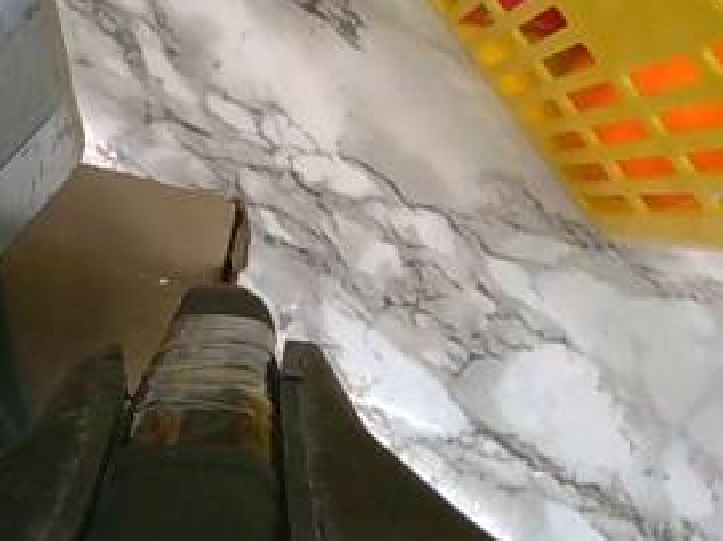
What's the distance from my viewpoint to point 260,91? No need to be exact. 43 cm.
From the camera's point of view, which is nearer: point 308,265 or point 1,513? Point 1,513.
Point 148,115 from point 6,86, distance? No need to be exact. 34 cm.
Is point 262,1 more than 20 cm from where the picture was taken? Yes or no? Yes.
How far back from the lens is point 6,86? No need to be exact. 8 cm.
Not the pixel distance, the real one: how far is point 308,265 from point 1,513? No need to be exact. 34 cm.
